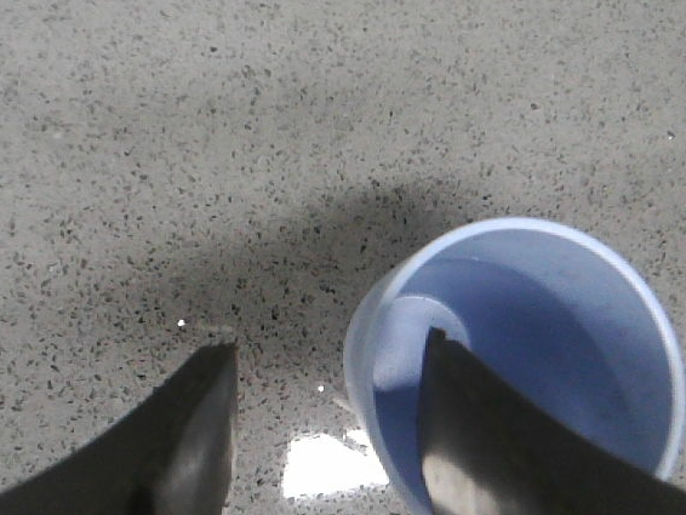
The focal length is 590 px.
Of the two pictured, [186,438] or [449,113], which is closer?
[186,438]

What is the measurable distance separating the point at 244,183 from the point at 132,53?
7.0 cm

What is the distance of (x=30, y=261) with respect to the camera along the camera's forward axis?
0.227 m

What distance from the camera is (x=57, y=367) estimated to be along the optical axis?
225mm

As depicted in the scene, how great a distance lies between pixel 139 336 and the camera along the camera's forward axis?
9.05 inches

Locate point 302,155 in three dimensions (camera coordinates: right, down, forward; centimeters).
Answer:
(-1.7, -4.2, 24.6)

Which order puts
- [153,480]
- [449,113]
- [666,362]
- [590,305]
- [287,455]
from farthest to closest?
1. [449,113]
2. [287,455]
3. [590,305]
4. [666,362]
5. [153,480]

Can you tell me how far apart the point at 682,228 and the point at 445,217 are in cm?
10.7

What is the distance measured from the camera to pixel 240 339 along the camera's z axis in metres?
0.235

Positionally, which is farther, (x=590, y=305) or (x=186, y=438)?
(x=590, y=305)

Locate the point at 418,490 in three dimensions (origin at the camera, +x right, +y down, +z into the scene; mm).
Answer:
(17, 52, 135)

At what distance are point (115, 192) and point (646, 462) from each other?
0.200 meters

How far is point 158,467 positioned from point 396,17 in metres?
0.230

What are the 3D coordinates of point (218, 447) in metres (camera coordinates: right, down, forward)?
(-0.021, 0.032, 0.100)

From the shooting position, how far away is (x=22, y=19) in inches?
9.31

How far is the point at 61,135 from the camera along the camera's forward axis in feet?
0.767

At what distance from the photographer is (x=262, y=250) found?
240 millimetres

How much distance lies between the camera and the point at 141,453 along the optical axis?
77mm

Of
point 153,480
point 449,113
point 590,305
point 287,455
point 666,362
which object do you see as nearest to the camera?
point 153,480

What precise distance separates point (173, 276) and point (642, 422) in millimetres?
167

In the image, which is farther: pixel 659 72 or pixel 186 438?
pixel 659 72

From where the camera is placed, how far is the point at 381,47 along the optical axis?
0.841ft

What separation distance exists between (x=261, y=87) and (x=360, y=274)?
0.088m
